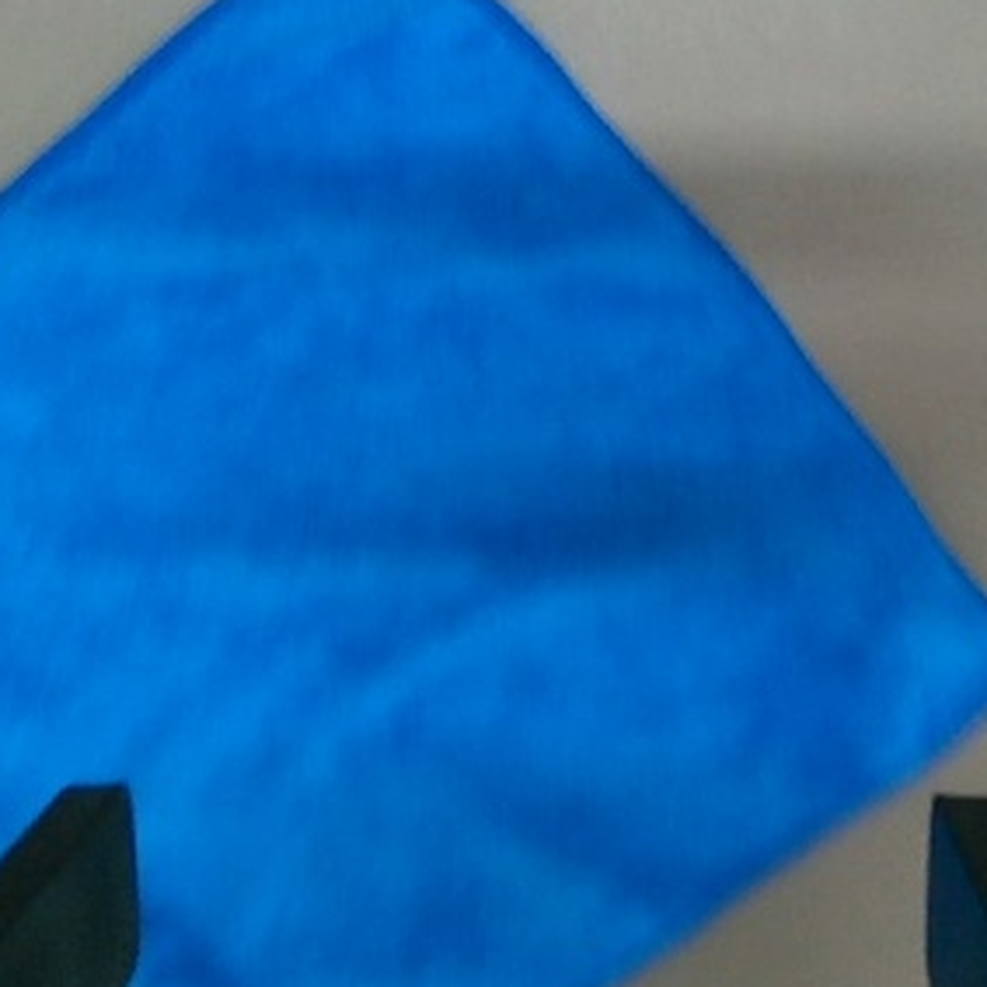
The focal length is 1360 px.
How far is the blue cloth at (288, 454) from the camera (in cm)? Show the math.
Actual span ≈ 28.9 cm
Opposite edges: (29, 171), (708, 915)
Span in pixels = sqrt((708 - 29)^2 + (915 - 171)^2) = 1007 px
Distance = focal length * actual span / span in pixels = 1360 * 28.9 / 1007 = 39.0 cm
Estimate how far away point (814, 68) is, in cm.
35.8
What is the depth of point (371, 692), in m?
0.389
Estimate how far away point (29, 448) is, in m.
0.373
